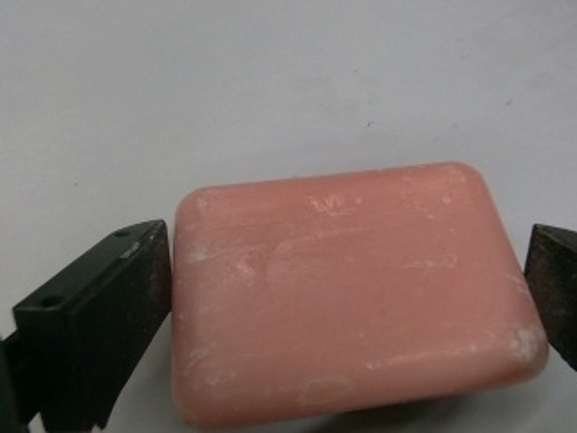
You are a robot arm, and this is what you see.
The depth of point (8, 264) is 0.114 metres.
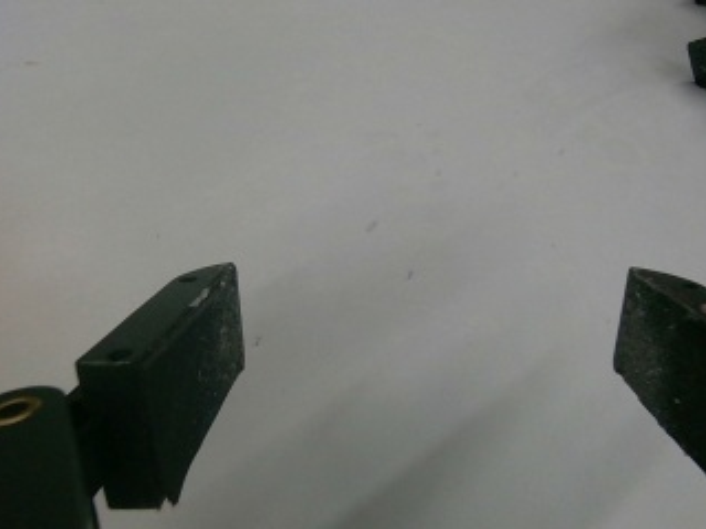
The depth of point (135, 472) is 0.068 metres.
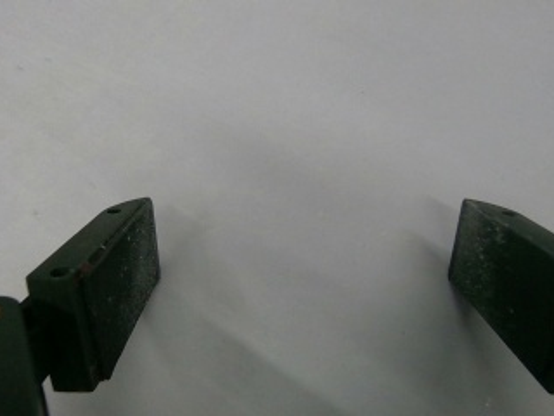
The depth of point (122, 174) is 0.111 metres.
